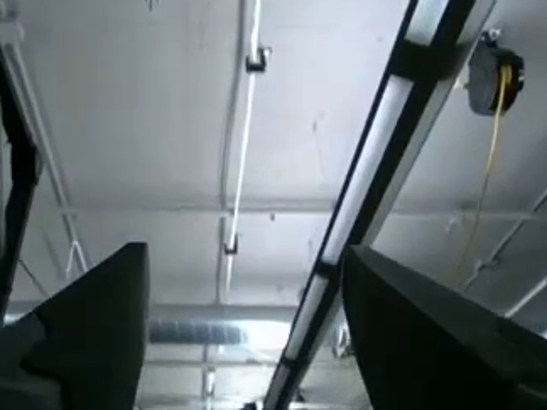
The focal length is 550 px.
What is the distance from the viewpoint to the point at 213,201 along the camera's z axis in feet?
11.103

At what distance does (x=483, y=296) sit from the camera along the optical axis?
4780mm

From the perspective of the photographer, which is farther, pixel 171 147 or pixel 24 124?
pixel 171 147

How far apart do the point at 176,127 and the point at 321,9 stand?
0.978 m

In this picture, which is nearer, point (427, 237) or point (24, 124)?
point (24, 124)

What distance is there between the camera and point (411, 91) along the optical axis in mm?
1796

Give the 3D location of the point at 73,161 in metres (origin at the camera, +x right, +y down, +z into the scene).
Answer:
(-1.148, -0.250, 3.017)

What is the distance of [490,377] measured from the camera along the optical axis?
0.066 meters

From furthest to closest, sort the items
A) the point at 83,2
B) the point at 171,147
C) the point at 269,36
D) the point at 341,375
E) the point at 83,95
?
1. the point at 341,375
2. the point at 171,147
3. the point at 83,95
4. the point at 269,36
5. the point at 83,2

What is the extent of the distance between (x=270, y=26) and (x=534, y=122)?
61.61 inches

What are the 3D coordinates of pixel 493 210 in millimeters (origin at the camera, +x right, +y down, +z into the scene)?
(1402, 25, 3785)

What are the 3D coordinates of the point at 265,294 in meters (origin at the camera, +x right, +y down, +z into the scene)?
(-0.076, 0.705, 4.433)

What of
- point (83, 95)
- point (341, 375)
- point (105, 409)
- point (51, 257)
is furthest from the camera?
point (341, 375)

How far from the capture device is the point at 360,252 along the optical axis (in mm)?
104

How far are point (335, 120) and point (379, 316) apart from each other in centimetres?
280.6

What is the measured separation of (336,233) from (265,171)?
711mm

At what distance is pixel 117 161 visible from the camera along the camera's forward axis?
302.5 cm

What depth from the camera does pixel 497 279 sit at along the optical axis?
4567mm

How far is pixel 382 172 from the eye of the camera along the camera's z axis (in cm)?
217.8

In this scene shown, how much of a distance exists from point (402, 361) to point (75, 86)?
2718mm

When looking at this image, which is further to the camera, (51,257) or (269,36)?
(51,257)

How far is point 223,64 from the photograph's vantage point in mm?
2475

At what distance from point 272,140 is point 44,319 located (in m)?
2.896
